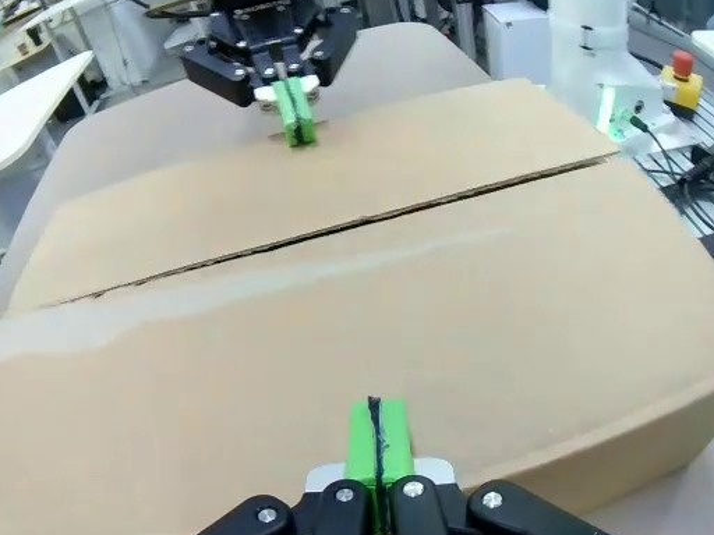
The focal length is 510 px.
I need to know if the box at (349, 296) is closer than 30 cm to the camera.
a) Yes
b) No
a) Yes
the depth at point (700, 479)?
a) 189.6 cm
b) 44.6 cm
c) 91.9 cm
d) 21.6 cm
d) 21.6 cm
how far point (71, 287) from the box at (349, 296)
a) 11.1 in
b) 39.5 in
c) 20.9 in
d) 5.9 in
d) 5.9 in
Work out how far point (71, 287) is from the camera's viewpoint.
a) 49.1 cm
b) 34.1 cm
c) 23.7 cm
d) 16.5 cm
c) 23.7 cm
